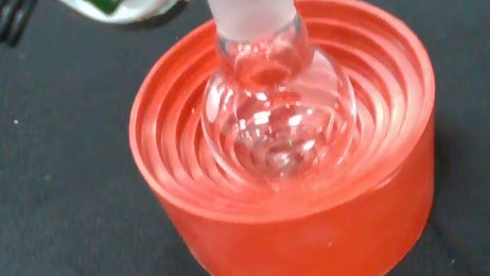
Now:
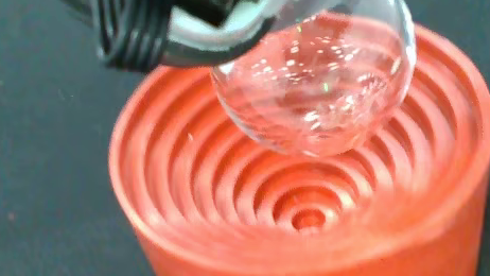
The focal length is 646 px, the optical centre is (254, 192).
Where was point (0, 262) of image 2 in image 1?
[43, 217]
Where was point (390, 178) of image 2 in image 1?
[356, 135]
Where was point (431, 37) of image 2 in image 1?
[386, 14]
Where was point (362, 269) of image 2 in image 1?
[328, 212]
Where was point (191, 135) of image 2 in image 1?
[193, 106]
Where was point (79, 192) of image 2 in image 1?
[101, 153]
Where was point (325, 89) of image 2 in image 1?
moved
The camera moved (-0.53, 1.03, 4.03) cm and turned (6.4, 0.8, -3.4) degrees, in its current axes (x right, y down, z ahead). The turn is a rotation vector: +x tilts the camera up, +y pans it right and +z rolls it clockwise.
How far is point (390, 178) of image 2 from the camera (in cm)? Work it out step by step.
Match in image 1: (356, 135)
Lens distortion: small
Corrected for the turn = (356, 135) rotated by (-6.4, -0.8, 3.4) degrees = (348, 213)
Shift in x = 348 - 390 = -42 px
Pixels from centre = 348 - 254 = 94 px
Depth = (focal length * move right - pixels from centre * move ahead) / shift = (646 * (-0.53) - 94 * 4.03) / (-42) = (-342.38 - 378.82) / (-42) = -721.2 / (-42) = 17.2 cm
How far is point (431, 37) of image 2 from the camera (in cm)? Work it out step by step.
Match in image 1: (386, 14)
Lens distortion: small
Corrected for the turn = (386, 14) rotated by (-6.4, -0.8, 3.4) degrees = (382, 98)
Shift in y = 98 - 37 = 61 px
Pixels from centre = 98 - 192 = -94 px
Depth = (focal length * move down - pixels from centre * move ahead) / shift = (646 * 1.03 - (-94) * 4.03) / 61 = (665.38 - (-378.82)) / 61 = 1044.2 / 61 = 17.1 cm
